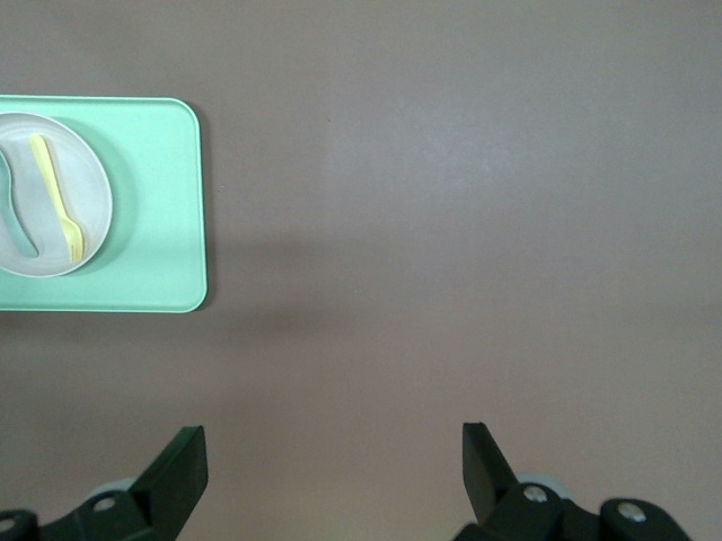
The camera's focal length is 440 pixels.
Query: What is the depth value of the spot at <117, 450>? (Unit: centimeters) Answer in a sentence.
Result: I'd say 61.2 cm.
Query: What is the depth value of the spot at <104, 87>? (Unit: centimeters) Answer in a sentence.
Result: I'd say 52.2 cm.
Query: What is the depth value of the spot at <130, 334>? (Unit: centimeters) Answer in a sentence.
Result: I'd say 58.0 cm.
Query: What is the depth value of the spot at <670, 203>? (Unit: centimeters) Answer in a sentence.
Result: I'd say 54.4 cm.
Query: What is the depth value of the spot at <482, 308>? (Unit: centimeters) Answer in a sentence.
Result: I'd say 57.1 cm.
